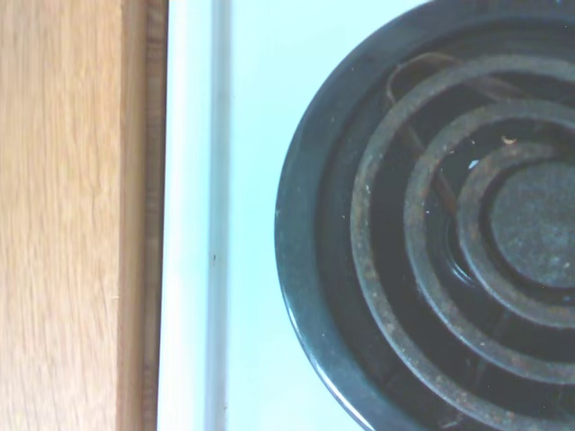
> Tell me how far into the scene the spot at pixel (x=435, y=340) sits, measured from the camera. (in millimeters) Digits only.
173
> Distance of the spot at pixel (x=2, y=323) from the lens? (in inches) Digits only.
8.1
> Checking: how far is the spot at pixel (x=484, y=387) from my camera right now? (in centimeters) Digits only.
17.0
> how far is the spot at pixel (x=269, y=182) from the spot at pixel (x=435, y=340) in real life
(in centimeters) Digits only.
8.3
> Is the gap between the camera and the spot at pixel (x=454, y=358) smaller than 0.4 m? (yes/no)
yes
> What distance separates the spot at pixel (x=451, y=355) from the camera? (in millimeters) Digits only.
173
